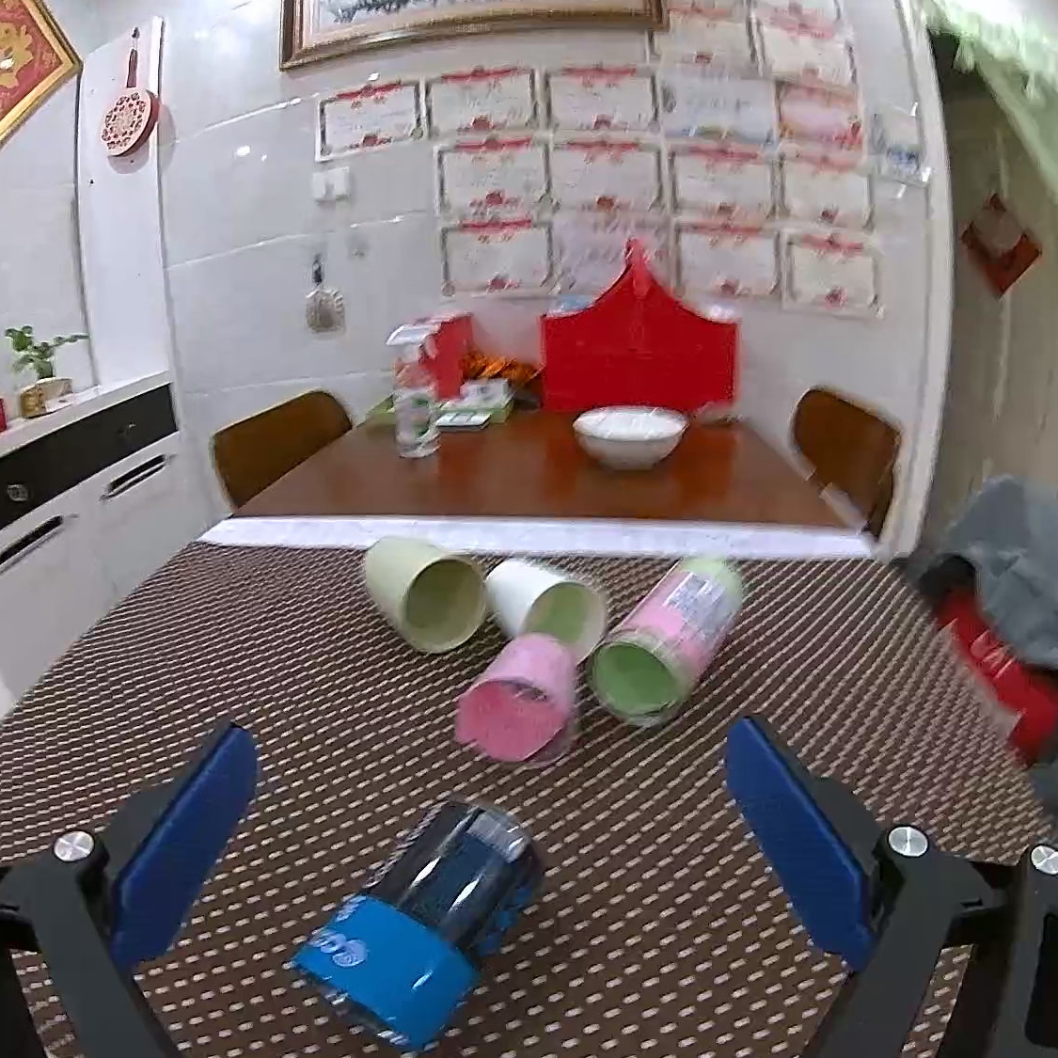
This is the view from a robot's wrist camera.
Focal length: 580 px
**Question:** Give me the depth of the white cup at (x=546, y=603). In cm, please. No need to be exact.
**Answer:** 42 centimetres

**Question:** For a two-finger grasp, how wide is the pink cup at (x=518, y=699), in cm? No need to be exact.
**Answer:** 7 centimetres

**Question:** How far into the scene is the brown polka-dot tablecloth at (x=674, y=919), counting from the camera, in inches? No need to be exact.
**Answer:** 10 inches

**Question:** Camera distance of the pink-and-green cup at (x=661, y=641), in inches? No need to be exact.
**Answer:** 14 inches

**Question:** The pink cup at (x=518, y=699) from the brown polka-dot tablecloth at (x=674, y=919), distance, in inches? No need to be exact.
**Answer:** 7 inches

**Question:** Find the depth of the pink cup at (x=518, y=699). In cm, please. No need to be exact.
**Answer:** 36 centimetres

